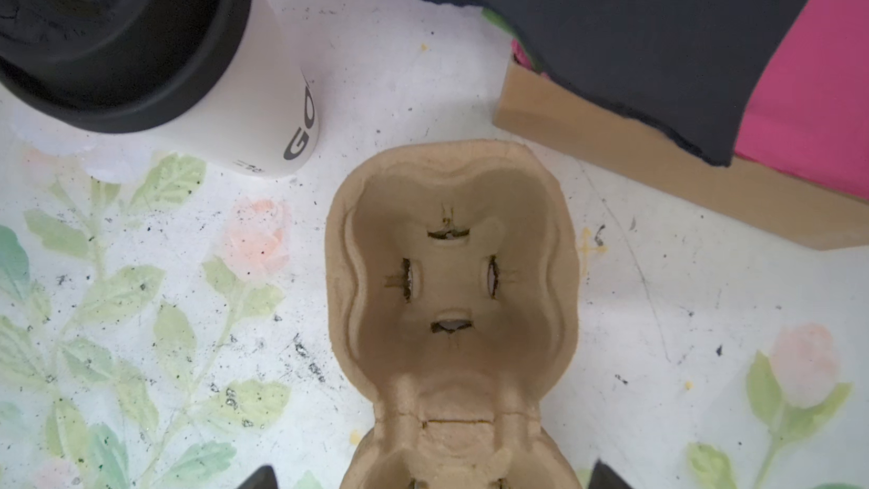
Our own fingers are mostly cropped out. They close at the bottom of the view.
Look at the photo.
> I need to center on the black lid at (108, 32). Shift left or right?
Left
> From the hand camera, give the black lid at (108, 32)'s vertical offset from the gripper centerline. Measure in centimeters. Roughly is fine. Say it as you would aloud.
Ten centimetres up
